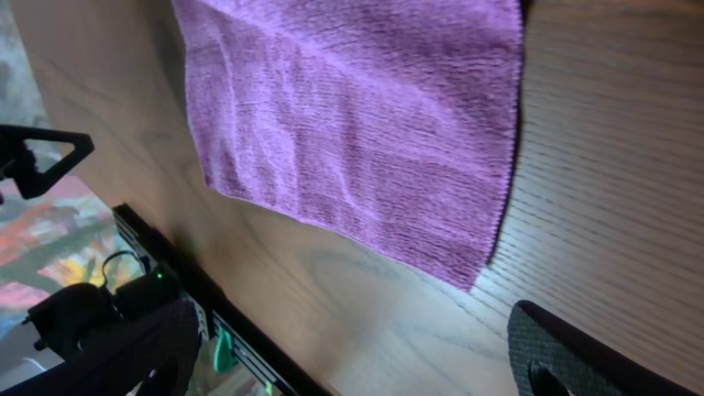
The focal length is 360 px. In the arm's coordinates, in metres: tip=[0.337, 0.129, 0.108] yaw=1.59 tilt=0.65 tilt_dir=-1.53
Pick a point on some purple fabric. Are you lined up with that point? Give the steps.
Purple fabric: pixel (353, 92)
Going straight down, the gripper lands at: (492, 186)
Error right in the image ≈ -0.091 m
Error up in the image ≈ 0.036 m
Image right, in the arm's axes = (cos(yaw), sin(yaw)) = (cos(1.59), sin(1.59)) = (-0.019, 1.000)
Image up, in the arm's axes = (-sin(yaw), cos(yaw)) = (-1.000, -0.019)
Move = error right × image right + error up × image up = -0.091 × (-0.019, 1.000) + 0.036 × (-1.000, -0.019) = (-0.034, -0.092) m
Goal = tip + move = (0.337, 0.129) + (-0.034, -0.092) = (0.303, 0.037) m
Distance to move = √((-0.034)² + (-0.092)²) = 0.098 m
Lined up (within 0.02 m)? 0.098 ≥ 0.02, so no
